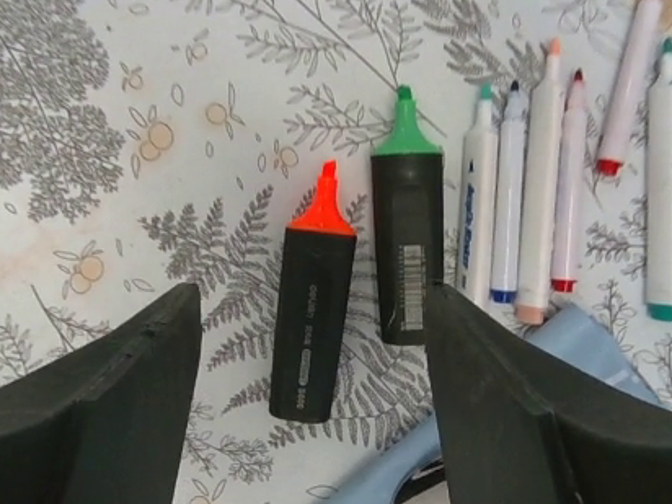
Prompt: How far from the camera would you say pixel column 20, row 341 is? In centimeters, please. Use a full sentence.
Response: Pixel column 20, row 341 lies at roughly 25.4 cm from the camera.

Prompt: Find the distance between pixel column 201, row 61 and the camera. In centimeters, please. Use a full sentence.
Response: Looking through the camera, pixel column 201, row 61 is about 25.3 cm away.

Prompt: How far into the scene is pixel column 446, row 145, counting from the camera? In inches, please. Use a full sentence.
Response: From the viewpoint of this photo, pixel column 446, row 145 is 10.1 in away.

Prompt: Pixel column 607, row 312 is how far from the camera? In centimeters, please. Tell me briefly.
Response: The depth of pixel column 607, row 312 is 25.9 cm.

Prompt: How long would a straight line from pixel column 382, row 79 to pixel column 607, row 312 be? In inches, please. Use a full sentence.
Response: A straight line from pixel column 382, row 79 to pixel column 607, row 312 would be 5.1 in long.

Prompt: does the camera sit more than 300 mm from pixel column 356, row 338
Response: no

